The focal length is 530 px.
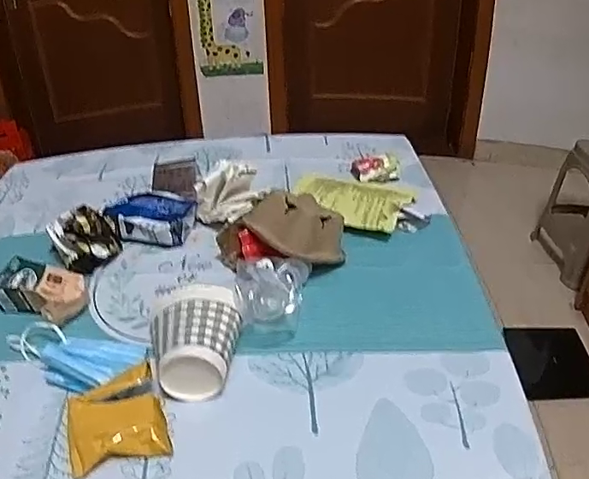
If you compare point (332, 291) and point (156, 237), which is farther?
point (156, 237)

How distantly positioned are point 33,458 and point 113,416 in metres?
0.079

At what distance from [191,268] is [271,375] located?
0.570 ft

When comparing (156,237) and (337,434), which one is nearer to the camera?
(337,434)

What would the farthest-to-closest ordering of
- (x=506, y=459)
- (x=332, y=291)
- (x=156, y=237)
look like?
(x=156, y=237) → (x=332, y=291) → (x=506, y=459)

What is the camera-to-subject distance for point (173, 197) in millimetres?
597

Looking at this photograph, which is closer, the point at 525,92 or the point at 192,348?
the point at 192,348

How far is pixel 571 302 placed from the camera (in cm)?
153.0

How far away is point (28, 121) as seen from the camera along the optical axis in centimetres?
224.0

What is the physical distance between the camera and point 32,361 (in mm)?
439

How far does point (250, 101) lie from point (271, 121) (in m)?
0.126

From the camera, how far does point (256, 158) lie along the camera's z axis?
76.1 cm

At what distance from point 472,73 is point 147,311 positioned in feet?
6.694

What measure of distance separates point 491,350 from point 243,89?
1.889 metres

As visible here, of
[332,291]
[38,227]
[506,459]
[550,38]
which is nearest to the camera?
[506,459]

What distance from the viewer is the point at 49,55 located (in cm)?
213.8

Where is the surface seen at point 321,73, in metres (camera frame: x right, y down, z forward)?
(0.129, -0.761, 2.292)

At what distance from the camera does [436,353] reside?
1.451 feet

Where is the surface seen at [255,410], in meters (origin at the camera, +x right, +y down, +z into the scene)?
(-0.031, 0.133, 0.394)

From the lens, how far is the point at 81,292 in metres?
0.480

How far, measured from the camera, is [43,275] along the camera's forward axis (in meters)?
0.496

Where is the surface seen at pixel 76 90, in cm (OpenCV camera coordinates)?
(-98.3, -75.3, 225.7)

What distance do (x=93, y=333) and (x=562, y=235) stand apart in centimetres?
168.2
